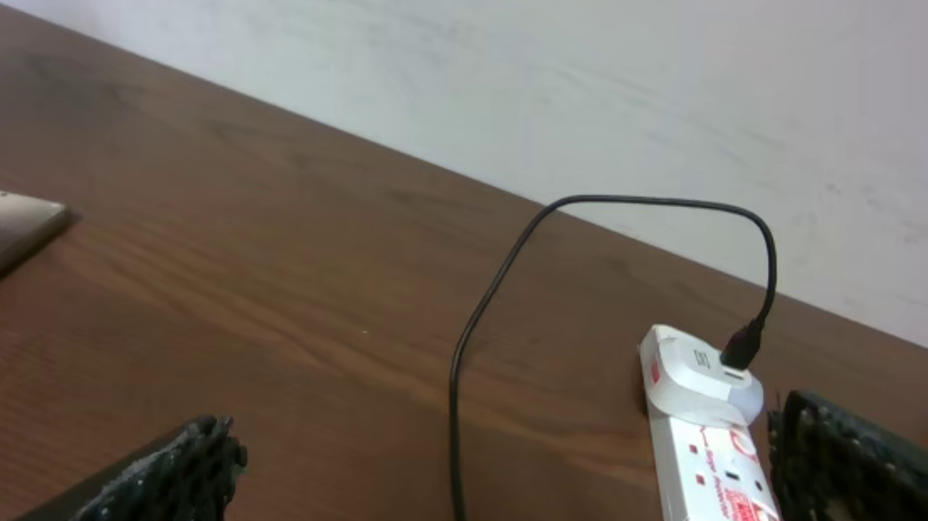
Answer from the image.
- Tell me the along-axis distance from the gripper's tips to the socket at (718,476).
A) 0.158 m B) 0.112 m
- A
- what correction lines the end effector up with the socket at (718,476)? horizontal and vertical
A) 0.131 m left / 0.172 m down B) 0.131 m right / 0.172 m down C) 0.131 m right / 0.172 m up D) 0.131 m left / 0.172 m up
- B
